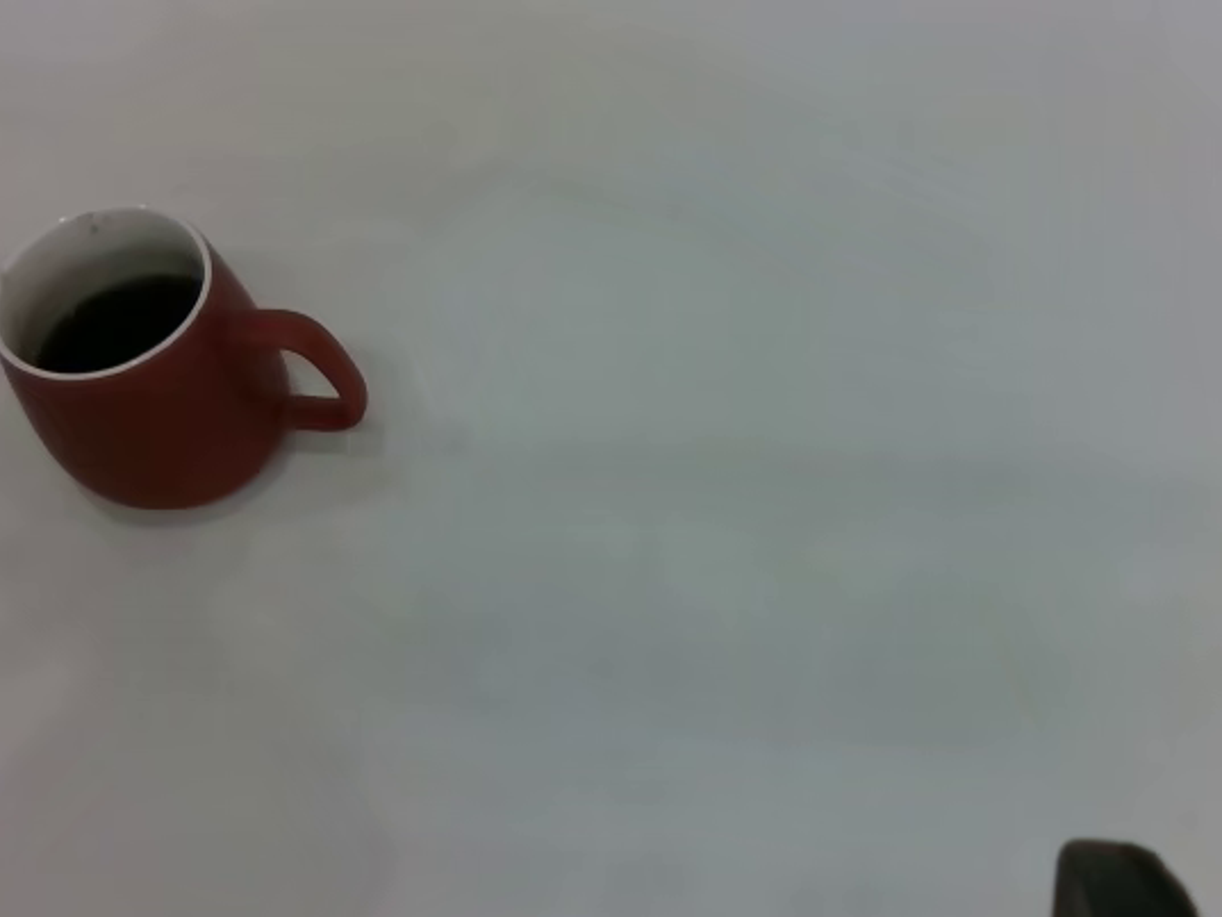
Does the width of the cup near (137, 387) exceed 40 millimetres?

yep

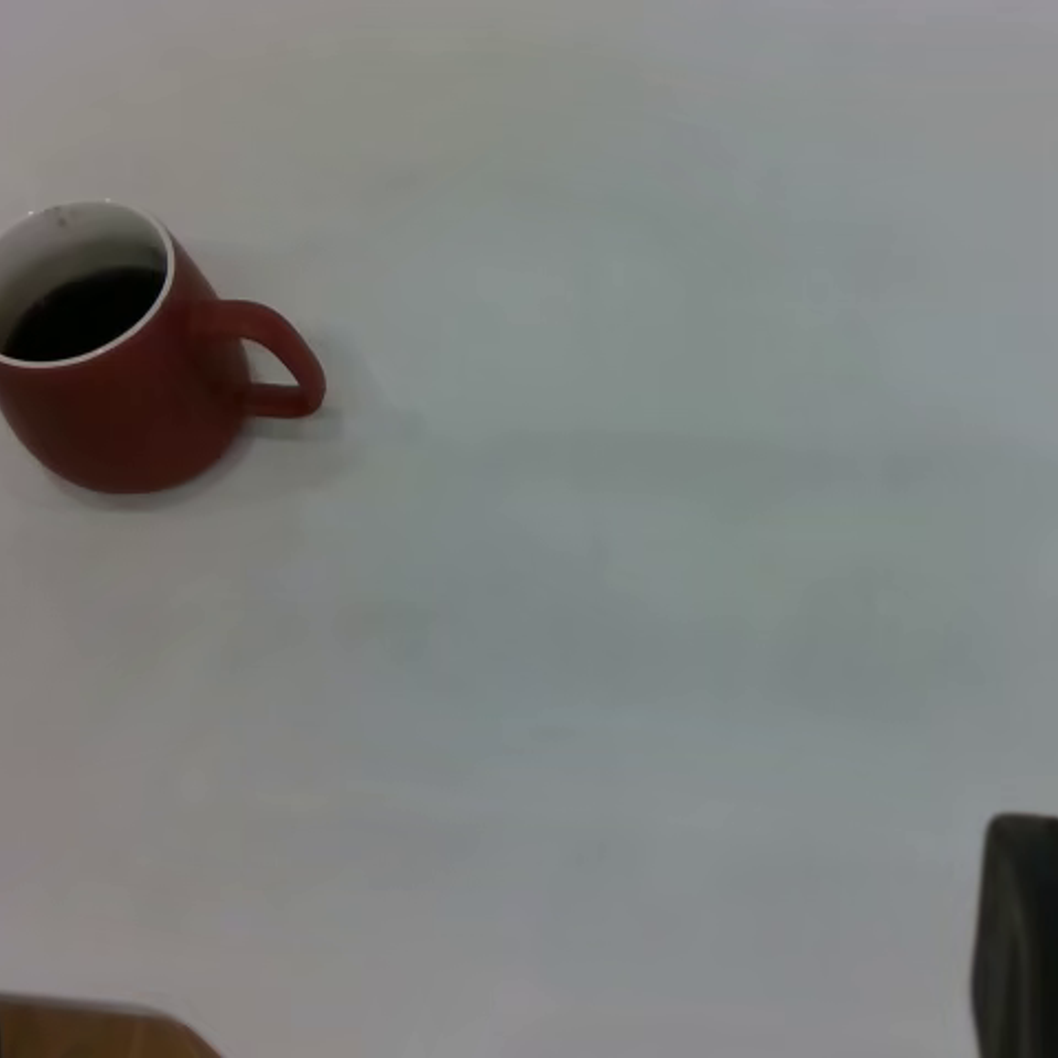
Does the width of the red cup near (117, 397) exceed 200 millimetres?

nope

